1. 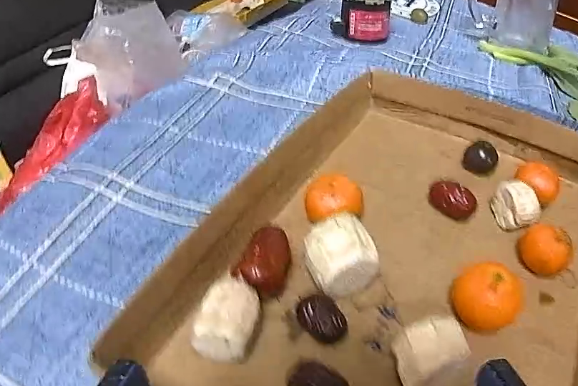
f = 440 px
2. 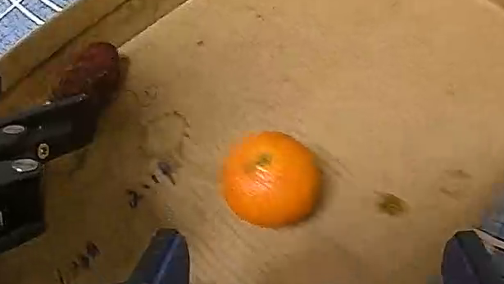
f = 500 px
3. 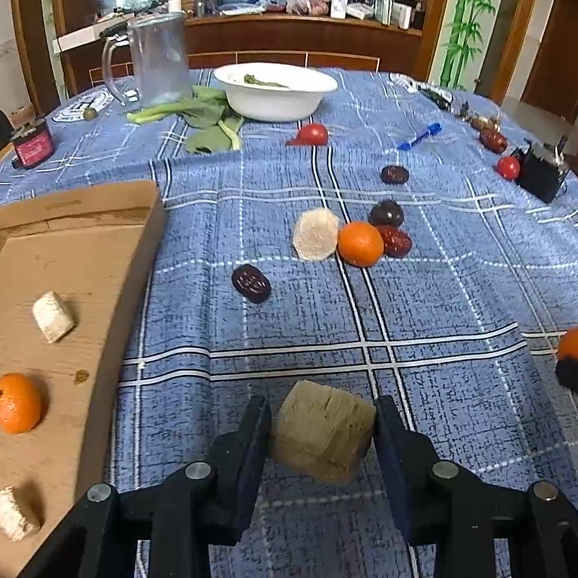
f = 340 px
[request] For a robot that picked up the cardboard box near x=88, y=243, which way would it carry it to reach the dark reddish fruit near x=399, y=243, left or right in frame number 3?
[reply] Right
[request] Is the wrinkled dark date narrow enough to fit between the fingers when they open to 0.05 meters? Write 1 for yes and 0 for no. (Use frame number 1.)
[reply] 1
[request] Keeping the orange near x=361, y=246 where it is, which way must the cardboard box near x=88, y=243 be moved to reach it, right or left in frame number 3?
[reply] Right
